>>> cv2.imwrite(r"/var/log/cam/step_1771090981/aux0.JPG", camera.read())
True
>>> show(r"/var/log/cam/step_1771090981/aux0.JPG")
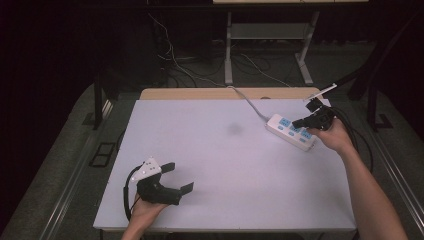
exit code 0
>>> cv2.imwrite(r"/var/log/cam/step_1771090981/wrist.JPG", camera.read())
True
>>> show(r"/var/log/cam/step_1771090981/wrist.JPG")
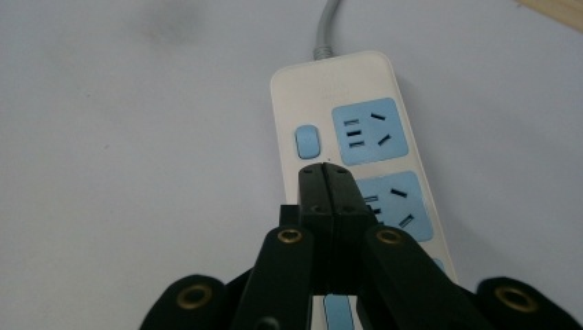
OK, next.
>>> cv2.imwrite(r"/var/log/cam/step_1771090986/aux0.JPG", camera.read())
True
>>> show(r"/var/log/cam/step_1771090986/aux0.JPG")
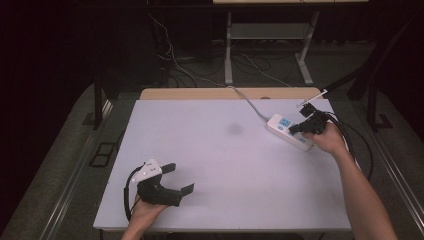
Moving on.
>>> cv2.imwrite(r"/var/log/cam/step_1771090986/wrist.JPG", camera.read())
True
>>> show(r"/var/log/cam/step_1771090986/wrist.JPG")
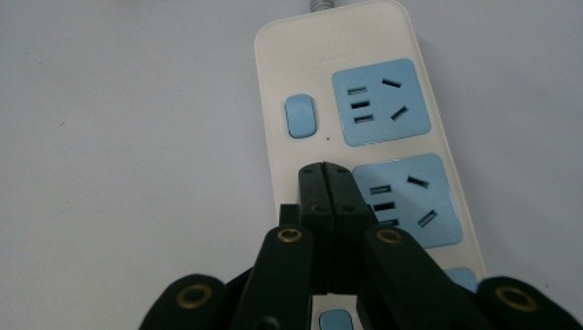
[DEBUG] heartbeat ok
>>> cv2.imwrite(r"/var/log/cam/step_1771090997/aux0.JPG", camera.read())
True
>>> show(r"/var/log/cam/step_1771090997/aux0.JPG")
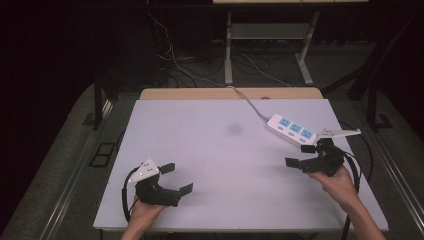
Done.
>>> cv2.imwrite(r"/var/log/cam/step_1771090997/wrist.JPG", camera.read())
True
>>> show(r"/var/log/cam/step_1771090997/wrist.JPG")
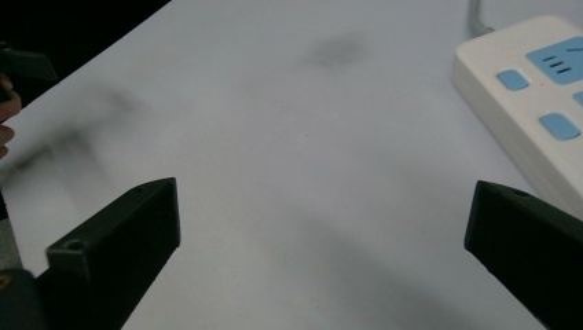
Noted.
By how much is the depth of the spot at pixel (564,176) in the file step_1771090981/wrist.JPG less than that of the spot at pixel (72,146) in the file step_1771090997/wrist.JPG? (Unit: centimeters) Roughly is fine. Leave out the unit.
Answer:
20
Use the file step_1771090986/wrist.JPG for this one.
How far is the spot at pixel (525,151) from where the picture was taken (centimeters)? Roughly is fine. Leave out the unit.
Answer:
14
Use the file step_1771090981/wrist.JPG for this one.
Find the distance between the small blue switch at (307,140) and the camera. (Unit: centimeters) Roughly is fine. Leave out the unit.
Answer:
16
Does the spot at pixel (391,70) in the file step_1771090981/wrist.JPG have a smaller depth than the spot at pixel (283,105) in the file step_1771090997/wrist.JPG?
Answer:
yes
